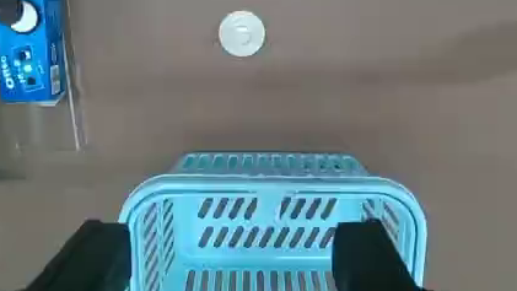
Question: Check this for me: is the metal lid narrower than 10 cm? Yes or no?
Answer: yes

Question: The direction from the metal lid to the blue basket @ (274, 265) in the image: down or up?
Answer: down

